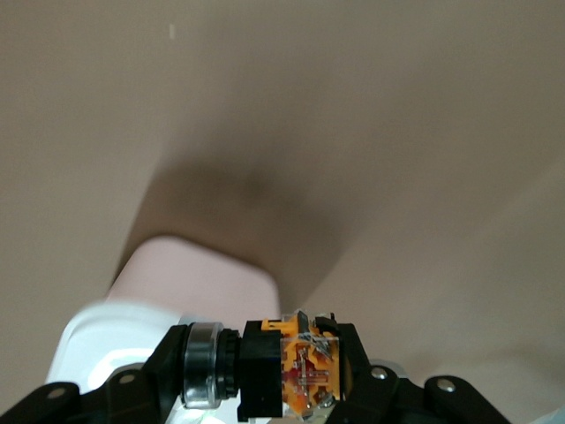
1. Please report the distance between the lens and the switch seen at column 274, row 364.
It's 13.4 centimeters away.
2. What's the straight distance from the box seen at column 159, row 286 over to the switch seen at column 274, row 364?
I get 23.4 centimeters.
3. How much distance separates the camera from the box seen at column 159, row 286?
Close to 33.5 centimeters.
4. Is the surface at column 113, row 35 in front of the surface at column 460, row 332, as seen from the camera?
yes
5. Next: depth of the surface at column 283, row 299 minus depth of the surface at column 48, row 56.
Something like 18.8 centimeters.
